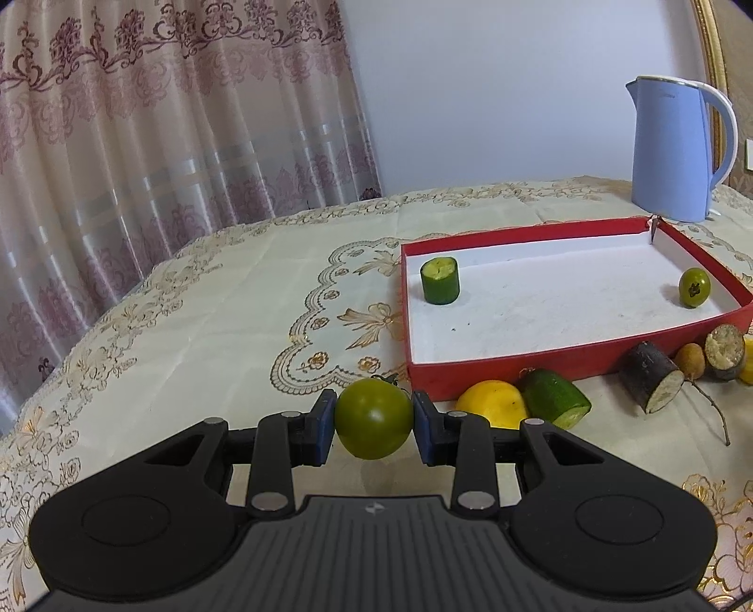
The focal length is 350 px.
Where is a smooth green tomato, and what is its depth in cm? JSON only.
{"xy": [373, 419], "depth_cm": 12.5}
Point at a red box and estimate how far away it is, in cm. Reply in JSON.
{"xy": [556, 365], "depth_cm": 19.3}
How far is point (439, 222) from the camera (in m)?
0.491
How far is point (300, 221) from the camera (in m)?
0.643
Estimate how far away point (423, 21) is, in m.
0.899
